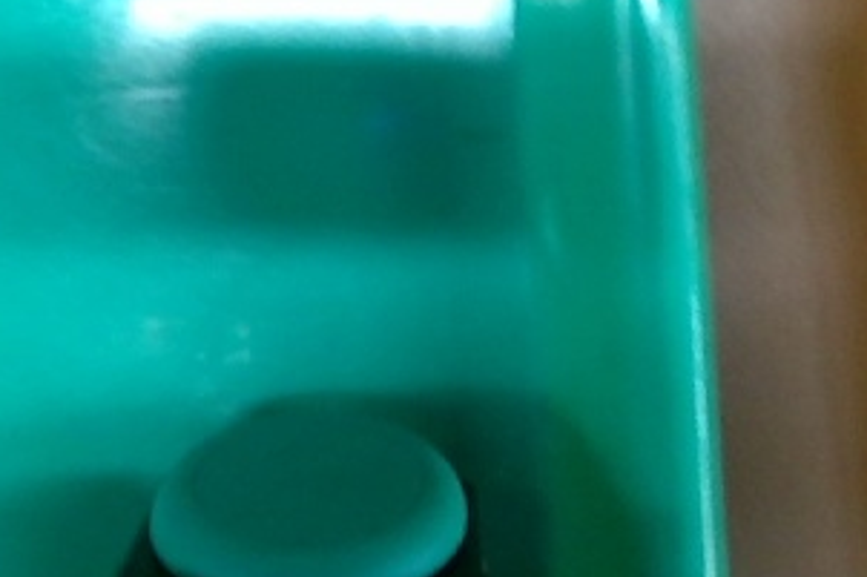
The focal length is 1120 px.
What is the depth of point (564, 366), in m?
0.164
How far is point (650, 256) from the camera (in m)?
0.149
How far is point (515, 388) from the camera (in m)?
0.166
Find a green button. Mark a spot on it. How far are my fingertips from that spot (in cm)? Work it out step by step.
Where the fingertips would meet: at (321, 549), depth ≈ 16.4 cm
Green button: at (308, 512), depth ≈ 12.9 cm
Ahead = object depth - fingertip depth = 12.9 - 16.4 = -3.5 cm
Right of the fingertips ≈ 0.1 cm
Down from the fingertips ≈ -1.7 cm
Distance = sqrt(ahead^2 + right^2 + down^2) = sqrt((-3.5)^2 + 0.1^2 + (-1.7)^2) = 3.9 cm
